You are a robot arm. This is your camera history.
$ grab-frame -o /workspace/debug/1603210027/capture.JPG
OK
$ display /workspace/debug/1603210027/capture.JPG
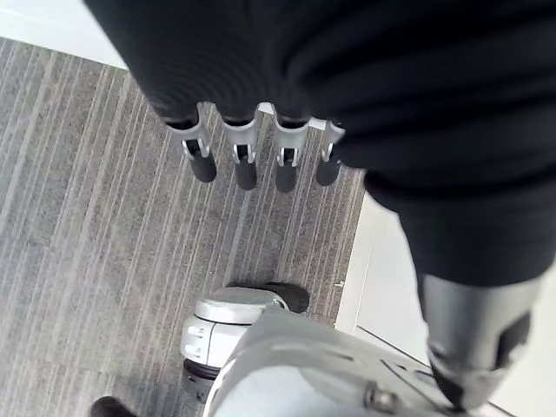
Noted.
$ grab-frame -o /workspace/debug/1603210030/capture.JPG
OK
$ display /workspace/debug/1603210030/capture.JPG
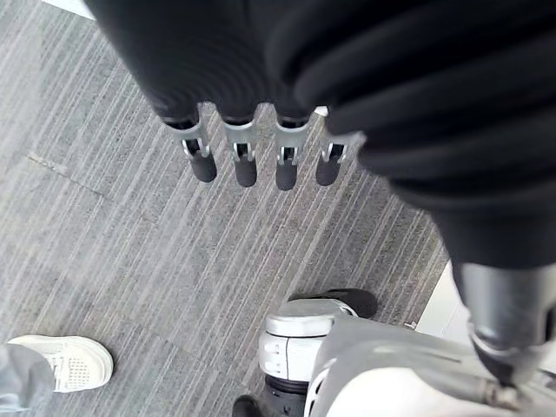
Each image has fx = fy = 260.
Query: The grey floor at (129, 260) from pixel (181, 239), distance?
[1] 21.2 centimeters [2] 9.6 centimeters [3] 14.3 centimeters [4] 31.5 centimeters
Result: [3] 14.3 centimeters
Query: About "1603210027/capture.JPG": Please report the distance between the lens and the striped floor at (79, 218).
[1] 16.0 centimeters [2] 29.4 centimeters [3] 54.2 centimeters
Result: [3] 54.2 centimeters
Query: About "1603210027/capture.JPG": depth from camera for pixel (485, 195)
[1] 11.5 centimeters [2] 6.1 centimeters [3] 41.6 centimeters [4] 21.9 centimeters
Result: [2] 6.1 centimeters
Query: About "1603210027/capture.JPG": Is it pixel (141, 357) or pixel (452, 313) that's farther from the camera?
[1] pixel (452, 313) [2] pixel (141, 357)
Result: [2] pixel (141, 357)
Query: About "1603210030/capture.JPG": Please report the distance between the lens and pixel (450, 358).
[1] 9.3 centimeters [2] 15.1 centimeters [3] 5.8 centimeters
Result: [2] 15.1 centimeters
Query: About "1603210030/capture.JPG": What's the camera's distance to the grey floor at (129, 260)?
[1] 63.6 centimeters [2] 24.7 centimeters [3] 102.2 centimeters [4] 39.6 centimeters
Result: [1] 63.6 centimeters
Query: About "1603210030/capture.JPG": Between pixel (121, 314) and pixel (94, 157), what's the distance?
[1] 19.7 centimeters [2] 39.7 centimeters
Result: [2] 39.7 centimeters
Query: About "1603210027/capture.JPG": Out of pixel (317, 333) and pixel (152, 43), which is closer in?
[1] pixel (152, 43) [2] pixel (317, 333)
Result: [1] pixel (152, 43)
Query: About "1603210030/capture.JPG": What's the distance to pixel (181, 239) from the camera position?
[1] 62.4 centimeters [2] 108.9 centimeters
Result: [1] 62.4 centimeters
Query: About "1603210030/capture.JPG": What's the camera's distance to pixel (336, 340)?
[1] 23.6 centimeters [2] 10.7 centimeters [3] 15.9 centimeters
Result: [1] 23.6 centimeters
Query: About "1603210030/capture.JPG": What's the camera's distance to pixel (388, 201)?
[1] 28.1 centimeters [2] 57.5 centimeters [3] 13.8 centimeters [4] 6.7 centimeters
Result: [2] 57.5 centimeters
